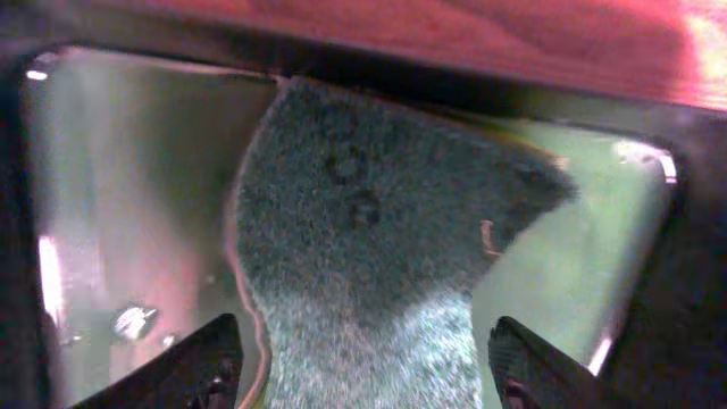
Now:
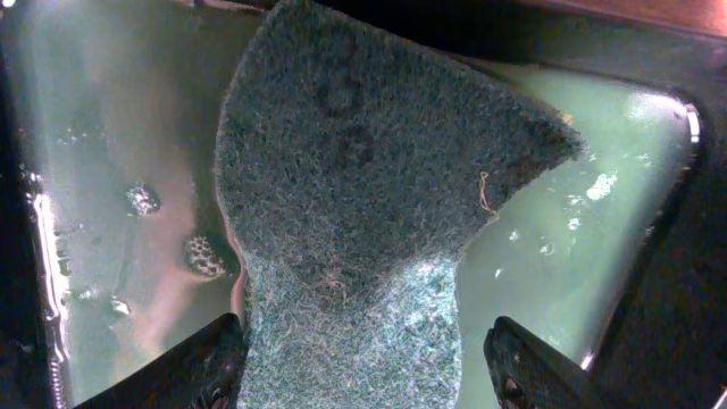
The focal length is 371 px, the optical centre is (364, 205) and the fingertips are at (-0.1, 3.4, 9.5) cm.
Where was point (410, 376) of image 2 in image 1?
out of view
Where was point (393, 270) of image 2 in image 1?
[408, 316]
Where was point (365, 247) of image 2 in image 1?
[378, 297]
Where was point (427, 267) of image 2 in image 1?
[441, 310]
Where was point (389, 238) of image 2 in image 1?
[400, 287]
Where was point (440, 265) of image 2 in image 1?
[453, 307]
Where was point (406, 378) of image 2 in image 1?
out of view
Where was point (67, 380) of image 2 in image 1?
out of view
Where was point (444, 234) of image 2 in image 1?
[453, 279]
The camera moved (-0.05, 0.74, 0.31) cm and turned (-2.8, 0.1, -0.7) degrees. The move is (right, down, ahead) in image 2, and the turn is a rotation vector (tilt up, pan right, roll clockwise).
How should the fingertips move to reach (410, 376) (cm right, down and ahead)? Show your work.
In image 1: out of view, so can't triangulate
Depth by eye: about 9.6 cm
Right of the camera = (x - centre x) * depth / focal length = (410 - 364) * 9.6 / 371 = 1.2 cm
Down from the camera = (y - centre y) * depth / focal length = (376 - 205) * 9.6 / 371 = 4.4 cm
Offset = (right, down, depth) - fingertips = (1.2, 4.4, 9.6) - (-0.1, 3.4, 9.5) = (1.3, 1.0, 0.1) cm
Between the fingers? maybe
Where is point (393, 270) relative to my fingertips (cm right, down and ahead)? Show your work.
In image 1: (408, 316)
Lens distortion: small
Without the rotation = (408, 316) rotated by (2.8, -0.1, 0.7) degrees = (406, 297)
Disparity in y = 297 - 270 = 27 px
Pixels from centre = 297 - 205 = 92 px
Depth = (focal length * move down - pixels from centre * move ahead) / disparity = (371 * 0.74 - 92 * 0.31) / 27 = (274.54 - 28.52) / 27 = 246.02 / 27 = 9.1 cm
Right of the camera = (x - centre x) * depth / focal length = (393 - 364) * 9.1 / 371 = 0.7 cm
Down from the camera = (y - centre y) * depth / focal length = (270 - 205) * 9.1 / 371 = 1.6 cm
Offset = (right, down, depth) - fingertips = (0.7, 1.6, 9.1) - (-0.1, 3.4, 9.5) = (0.8, -1.8, -0.4) cm
Between the fingers? maybe
